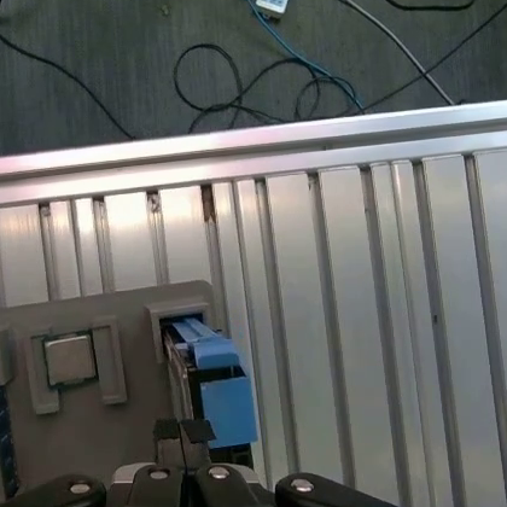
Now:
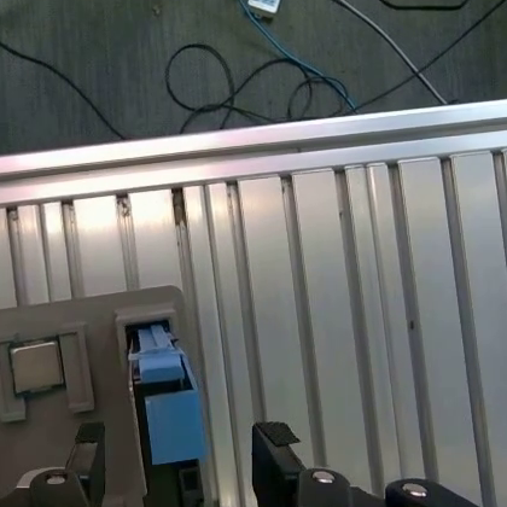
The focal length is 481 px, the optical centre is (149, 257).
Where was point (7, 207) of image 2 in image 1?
[40, 202]
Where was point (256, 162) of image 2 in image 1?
[283, 159]
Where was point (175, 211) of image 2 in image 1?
[204, 208]
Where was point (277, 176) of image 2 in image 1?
[303, 173]
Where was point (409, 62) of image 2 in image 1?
[417, 62]
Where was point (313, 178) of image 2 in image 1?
[339, 175]
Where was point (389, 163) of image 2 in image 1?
[413, 161]
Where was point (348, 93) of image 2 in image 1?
[355, 93]
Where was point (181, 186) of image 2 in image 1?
[210, 183]
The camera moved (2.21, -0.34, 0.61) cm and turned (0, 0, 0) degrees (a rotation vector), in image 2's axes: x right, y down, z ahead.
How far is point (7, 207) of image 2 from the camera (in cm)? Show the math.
Same point in image 1: (40, 202)
Lens distortion: small
With the camera's turn undone = (40, 202) rotated by (0, 0, 0) degrees = (40, 202)
Disparity in x = 40 - 7 = 33 px
Pixels from centre = 40 - 149 = -109 px
Depth = (focal length · move right - pixels from centre · move ahead) / disparity = (481 · 2.21 - (-109) · 0.61) / 33 = (1063.01 - (-66.49)) / 33 = 1129.5 / 33 = 34.2 cm
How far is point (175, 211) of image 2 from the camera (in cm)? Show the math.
Same point in image 1: (204, 208)
Lens distortion: small
With the camera's turn undone = (204, 208) rotated by (0, 0, 0) degrees = (204, 208)
Disparity in x = 204 - 175 = 29 px
Pixels from centre = 204 - 149 = 55 px
Depth = (focal length · move right - pixels from centre · move ahead) / disparity = (481 · 2.21 - 55 · 0.61) / 29 = (1063.01 - 33.55) / 29 = 1029.46 / 29 = 35.5 cm
